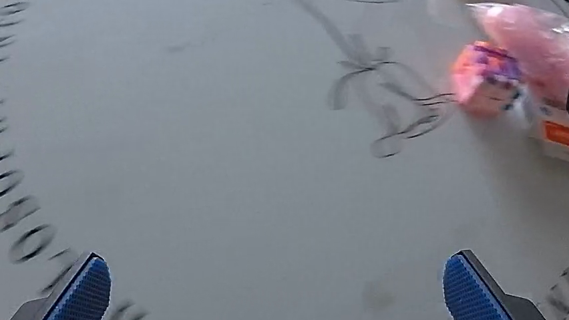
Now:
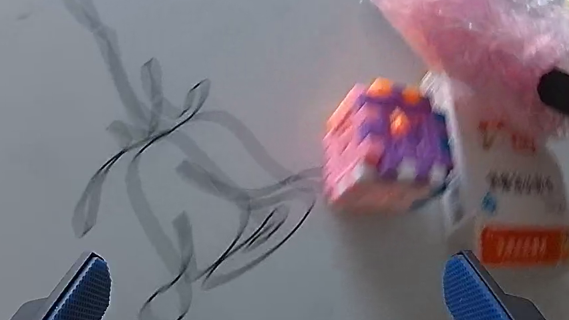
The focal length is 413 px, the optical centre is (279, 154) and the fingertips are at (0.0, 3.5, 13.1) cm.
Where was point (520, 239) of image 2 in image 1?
[565, 131]
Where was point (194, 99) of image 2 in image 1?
[382, 54]
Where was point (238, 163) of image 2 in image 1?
[411, 85]
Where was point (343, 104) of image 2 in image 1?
[461, 58]
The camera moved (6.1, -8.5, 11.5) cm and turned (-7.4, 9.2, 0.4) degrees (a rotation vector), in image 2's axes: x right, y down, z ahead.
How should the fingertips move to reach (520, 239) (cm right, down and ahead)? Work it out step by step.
In image 1: (565, 131)
Lens distortion: too large to triangulate
Depth by eye ≈ 13.9 cm
Right of the camera ≈ 9.4 cm
Down from the camera ≈ 3.3 cm
Offset = (right, down, depth) - fingertips = (9.4, 3.3, 13.9) - (0.0, 3.5, 13.1) = (9.4, -0.2, 0.8) cm
Between the fingers? no
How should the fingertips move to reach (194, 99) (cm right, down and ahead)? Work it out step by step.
In image 1: (382, 54)
Lens distortion: too large to triangulate
Depth by eye ≈ 15.9 cm
Right of the camera = (x - centre x) · depth / focal length = (194 - 279) · 15.9 / 413 = -3.3 cm
Down from the camera = (y - centre y) · depth / focal length = (99 - 154) · 15.9 / 413 = -2.1 cm
Offset = (right, down, depth) - fingertips = (-3.3, -2.1, 15.9) - (0.0, 3.5, 13.1) = (-3.3, -5.6, 2.8) cm
Between the fingers? no
